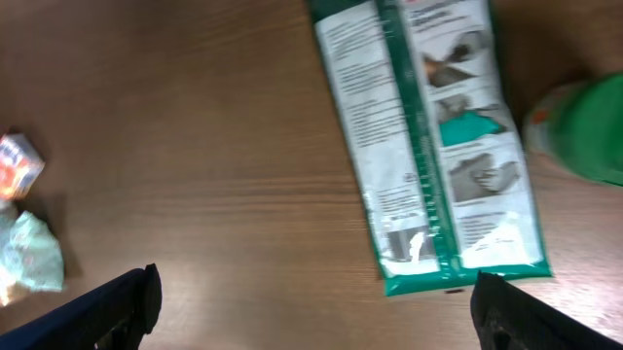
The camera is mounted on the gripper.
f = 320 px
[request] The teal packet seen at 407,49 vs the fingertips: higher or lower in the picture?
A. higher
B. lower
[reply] A
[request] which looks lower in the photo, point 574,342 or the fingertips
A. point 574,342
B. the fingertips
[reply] A
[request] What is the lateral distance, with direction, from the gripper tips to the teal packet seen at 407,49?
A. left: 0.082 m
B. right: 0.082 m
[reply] B
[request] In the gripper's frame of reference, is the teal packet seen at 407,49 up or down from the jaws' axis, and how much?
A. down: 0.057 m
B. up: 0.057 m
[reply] B
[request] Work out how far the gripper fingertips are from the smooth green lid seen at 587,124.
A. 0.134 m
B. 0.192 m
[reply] B
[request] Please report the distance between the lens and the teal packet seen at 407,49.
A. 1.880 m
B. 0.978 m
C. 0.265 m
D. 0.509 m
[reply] C
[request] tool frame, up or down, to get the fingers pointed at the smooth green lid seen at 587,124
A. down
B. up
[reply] B
